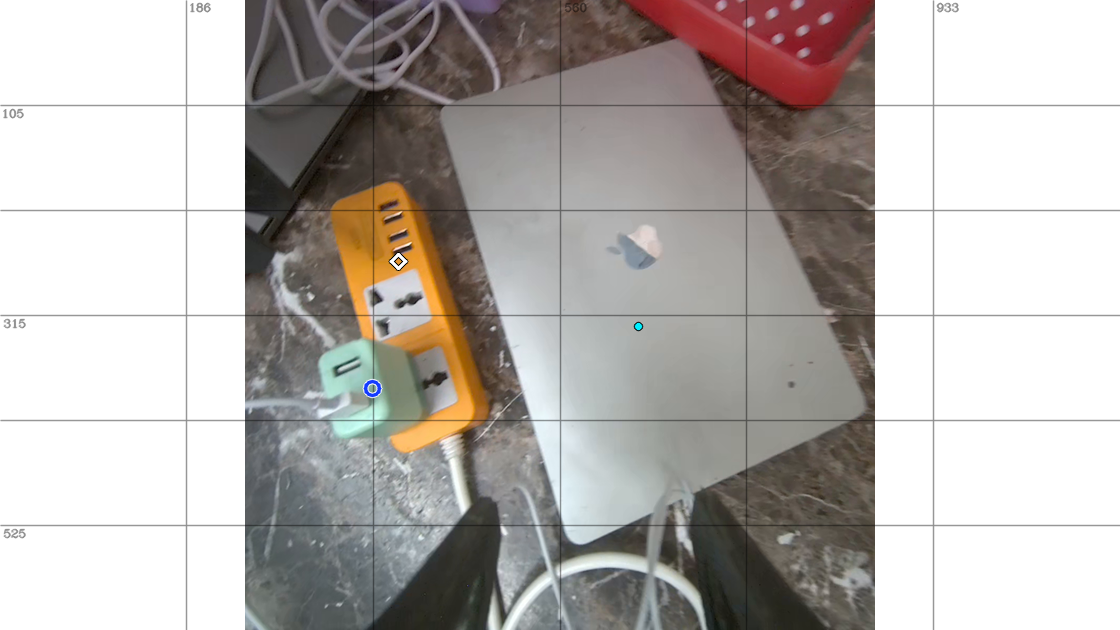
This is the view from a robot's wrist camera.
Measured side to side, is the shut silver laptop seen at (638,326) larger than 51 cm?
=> nope
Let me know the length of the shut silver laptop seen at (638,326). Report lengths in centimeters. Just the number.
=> 30.2
